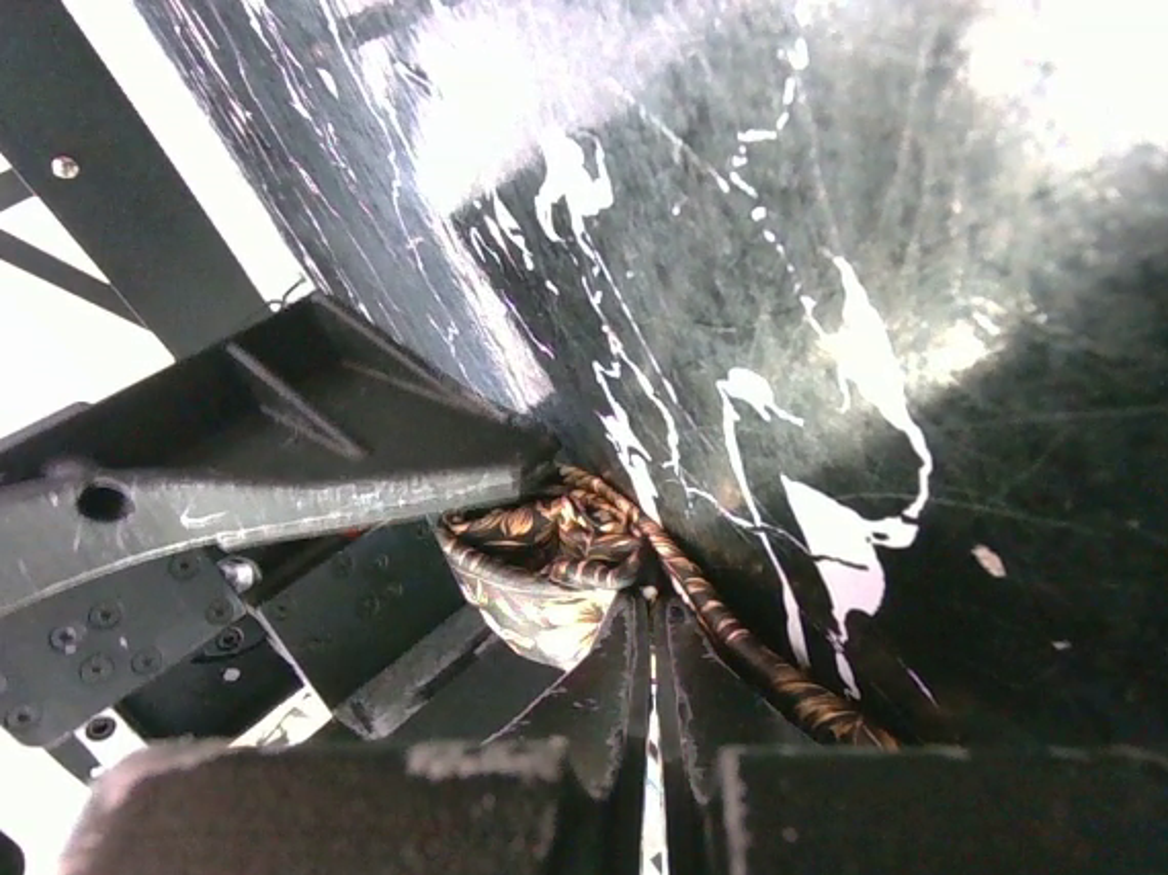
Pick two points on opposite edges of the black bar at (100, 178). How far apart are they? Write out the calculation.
Real size ≈ 4.9 cm
Edge pixels: (52, 212), (155, 141)
Apparent size = √((155 − 52)² + (212 − 141)²) = 125 px
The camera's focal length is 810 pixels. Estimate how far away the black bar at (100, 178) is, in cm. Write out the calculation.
Distance = focal length × real size ÷ apparent size = 810 × 4.9 ÷ 125 = 31.8 cm
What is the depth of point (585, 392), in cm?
12.5
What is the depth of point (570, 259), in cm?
9.8
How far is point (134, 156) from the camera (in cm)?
32.7
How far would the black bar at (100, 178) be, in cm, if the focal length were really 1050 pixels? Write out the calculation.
Distance = focal length × real size ÷ apparent size = 1050 × 4.9 ÷ 125 = 41.2 cm
